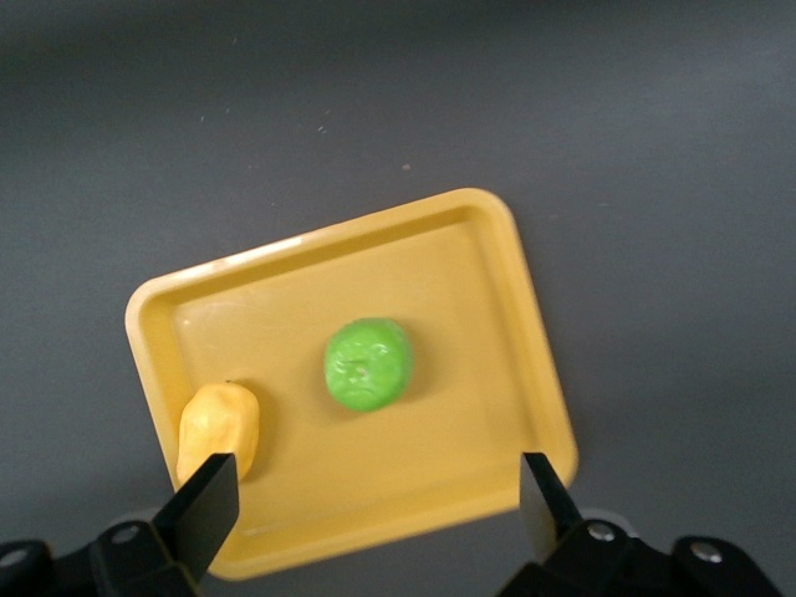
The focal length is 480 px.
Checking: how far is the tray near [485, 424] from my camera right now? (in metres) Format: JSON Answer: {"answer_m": 0.420}
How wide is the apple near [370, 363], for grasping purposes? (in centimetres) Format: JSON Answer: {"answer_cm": 7.0}
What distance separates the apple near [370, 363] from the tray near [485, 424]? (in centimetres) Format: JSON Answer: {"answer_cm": 12.6}
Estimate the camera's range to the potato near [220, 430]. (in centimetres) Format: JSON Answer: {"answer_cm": 36.1}
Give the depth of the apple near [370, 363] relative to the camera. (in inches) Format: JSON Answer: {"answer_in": 14.5}
